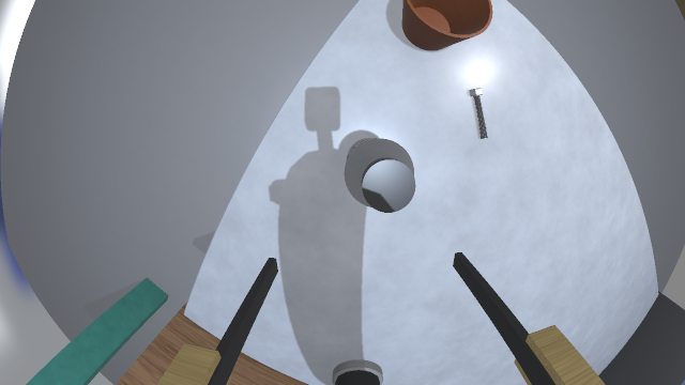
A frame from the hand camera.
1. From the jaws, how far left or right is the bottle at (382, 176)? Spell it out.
Right seven millimetres.
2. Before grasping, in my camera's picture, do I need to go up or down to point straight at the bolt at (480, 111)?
Up.
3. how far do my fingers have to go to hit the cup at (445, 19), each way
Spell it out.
Right one hundred ten millimetres, up two hundred twenty-seven millimetres and forward one hundred fifty-six millimetres.
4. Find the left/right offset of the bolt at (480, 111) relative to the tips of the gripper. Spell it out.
Right one hundred forty-seven millimetres.
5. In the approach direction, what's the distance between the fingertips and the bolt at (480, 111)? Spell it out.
One hundred forty-seven millimetres.
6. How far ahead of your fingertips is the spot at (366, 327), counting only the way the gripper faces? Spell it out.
One hundred fifty-four millimetres.
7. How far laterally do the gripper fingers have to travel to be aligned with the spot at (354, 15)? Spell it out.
Left four millimetres.
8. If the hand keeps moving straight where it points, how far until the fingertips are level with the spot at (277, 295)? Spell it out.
One hundred fifty-seven millimetres.
